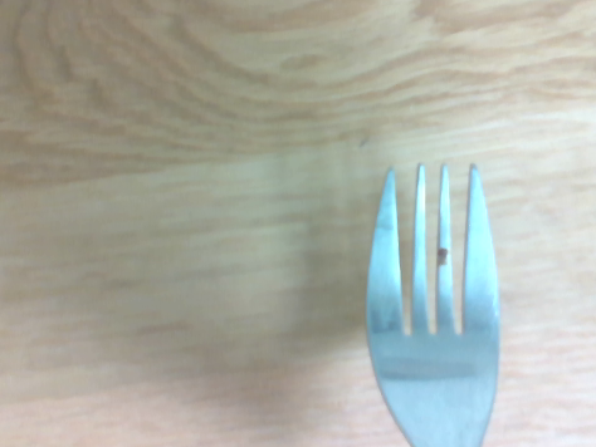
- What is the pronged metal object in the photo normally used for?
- Picking up and eating food
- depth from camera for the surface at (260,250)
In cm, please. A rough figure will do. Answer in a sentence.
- The camera is separated from the surface at (260,250) by 18 cm.
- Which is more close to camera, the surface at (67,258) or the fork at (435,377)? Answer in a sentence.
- Comparing the surface at (67,258) and the fork at (435,377), the smaller distance from the camera belongs to the fork at (435,377).
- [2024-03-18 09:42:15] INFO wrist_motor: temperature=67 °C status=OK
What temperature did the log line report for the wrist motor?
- The log line reported a wrist motor temperature of 67 °C.
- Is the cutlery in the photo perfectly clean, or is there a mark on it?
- It has a small dark brown spot on one of its tines.
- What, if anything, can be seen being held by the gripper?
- No gripper is visible in the photo, so nothing can be seen being held.
